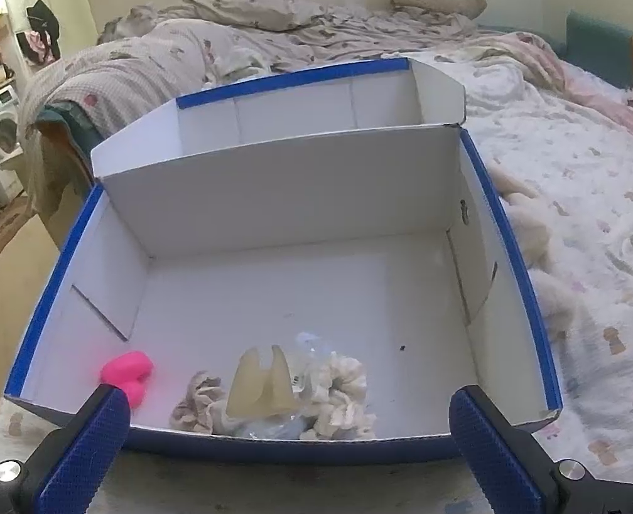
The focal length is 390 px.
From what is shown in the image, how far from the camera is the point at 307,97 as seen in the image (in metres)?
0.504

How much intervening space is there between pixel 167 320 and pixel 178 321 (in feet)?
0.042

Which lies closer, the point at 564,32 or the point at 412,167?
the point at 412,167

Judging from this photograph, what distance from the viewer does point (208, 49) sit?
1049 mm

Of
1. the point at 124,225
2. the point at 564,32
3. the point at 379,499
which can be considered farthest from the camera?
the point at 564,32

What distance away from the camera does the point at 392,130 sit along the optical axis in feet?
0.965

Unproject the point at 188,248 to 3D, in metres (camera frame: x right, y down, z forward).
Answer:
(-0.139, -0.010, 0.405)

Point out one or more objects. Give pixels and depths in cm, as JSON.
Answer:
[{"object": "cream scrunchie", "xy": [343, 397], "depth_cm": 22.8}]

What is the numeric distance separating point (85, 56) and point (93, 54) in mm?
27

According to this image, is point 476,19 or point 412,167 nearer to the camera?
point 412,167

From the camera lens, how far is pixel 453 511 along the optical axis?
0.682 ft

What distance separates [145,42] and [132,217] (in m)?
0.716

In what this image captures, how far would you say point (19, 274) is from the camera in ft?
4.648

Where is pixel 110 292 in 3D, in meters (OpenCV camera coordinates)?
(-0.197, 0.032, 0.331)

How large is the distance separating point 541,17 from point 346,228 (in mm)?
1812

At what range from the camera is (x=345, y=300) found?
34.3cm

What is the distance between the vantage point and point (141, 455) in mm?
262

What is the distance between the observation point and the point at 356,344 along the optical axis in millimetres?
312
